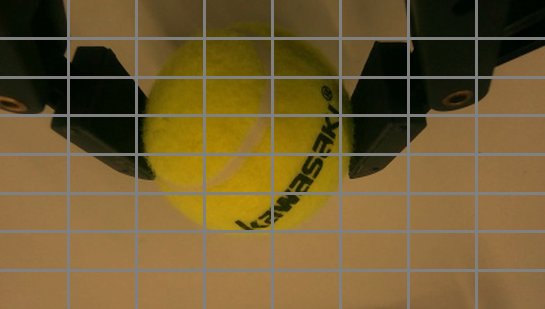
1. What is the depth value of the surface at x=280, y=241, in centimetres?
16.4
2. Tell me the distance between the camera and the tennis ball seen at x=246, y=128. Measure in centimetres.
6.8
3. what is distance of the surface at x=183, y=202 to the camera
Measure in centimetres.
8.2
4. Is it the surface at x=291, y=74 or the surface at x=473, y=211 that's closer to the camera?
surface at x=291, y=74
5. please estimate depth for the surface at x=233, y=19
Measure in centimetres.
11.2
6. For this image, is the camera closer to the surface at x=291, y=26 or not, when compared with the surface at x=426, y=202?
Yes
